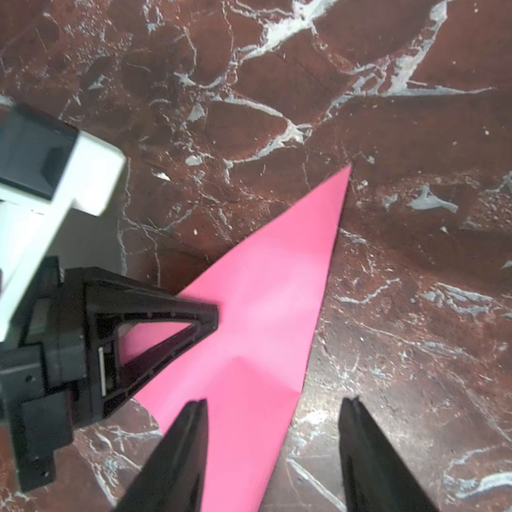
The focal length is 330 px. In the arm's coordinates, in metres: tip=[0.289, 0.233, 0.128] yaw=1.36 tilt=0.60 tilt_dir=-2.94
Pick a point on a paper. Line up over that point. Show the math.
Paper: pixel (245, 368)
Going straight down, the gripper lands at: (322, 330)
Offset right in the image ≈ -0.052 m
Offset up in the image ≈ -0.026 m
Image right, in the arm's axes = (cos(yaw), sin(yaw)) = (cos(1.36), sin(1.36)) = (0.209, 0.978)
Image up, in the arm's axes = (-sin(yaw), cos(yaw)) = (-0.978, 0.209)
Move = offset right * image right + offset up * image up = -0.052 * (0.209, 0.978) + (-0.026) * (-0.978, 0.209) = (0.015, -0.056) m
Target = tip + move = (0.289, 0.233) + (0.015, -0.056) = (0.304, 0.177) m
Length of the move = sqrt(0.015^2 + (-0.056)^2) = 0.058 m
Already lined up (within 0.02 m)? 0.058 >= 0.02, so no
